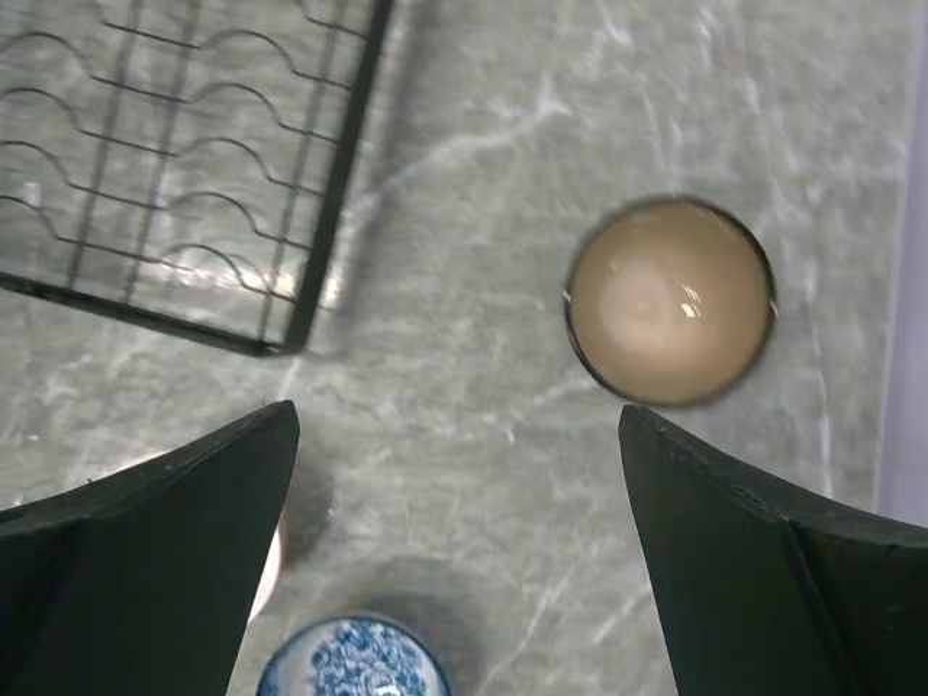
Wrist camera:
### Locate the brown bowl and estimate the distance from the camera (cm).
(x=670, y=300), 36.4 centimeters

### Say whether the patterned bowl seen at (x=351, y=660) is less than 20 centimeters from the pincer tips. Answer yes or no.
No

